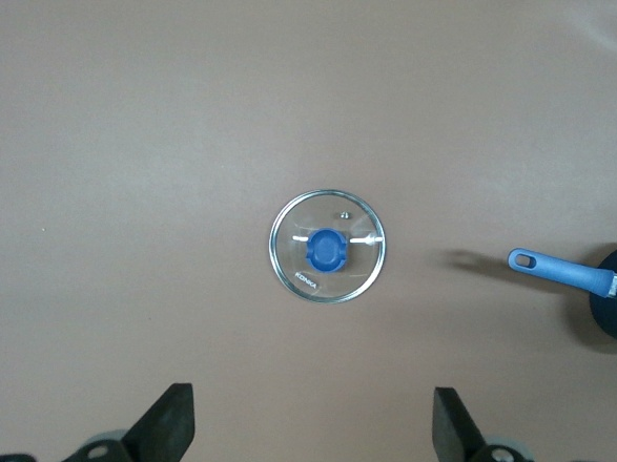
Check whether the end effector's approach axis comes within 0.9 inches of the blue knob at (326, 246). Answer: No.
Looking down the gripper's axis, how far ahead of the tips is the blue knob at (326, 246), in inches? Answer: 15.7 inches.
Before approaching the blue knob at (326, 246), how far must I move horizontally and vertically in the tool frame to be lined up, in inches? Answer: 0.3 inches to the left / 1.6 inches up.
